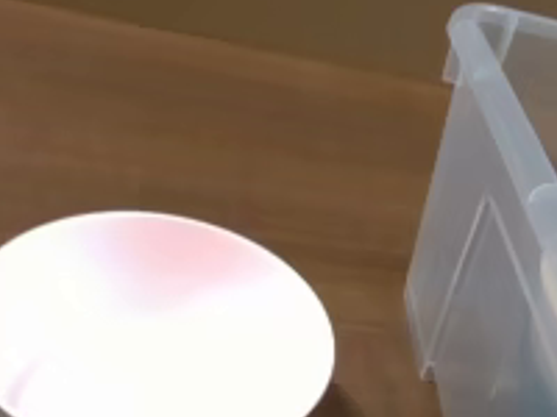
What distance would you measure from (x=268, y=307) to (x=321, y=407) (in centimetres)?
4.7

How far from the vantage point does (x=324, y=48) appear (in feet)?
2.037

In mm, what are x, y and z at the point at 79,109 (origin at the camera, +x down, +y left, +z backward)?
(-54, 104, -504)

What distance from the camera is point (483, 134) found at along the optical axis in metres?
0.314

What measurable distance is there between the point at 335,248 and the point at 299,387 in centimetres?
14.8

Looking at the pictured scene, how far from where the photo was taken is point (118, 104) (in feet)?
1.690

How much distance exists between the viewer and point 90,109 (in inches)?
19.95

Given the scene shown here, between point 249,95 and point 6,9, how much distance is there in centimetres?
16.1

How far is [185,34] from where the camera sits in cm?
61.3

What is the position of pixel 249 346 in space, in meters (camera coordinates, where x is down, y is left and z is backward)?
(0.051, 0.010, -0.344)

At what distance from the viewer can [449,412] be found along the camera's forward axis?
13.90 inches

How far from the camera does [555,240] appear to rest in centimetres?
23.8

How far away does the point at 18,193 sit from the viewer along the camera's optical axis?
0.431 meters

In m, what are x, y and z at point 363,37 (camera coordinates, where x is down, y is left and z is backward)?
(-0.118, -0.060, -0.617)

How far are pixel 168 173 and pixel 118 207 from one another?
0.041m

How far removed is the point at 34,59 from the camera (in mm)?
538
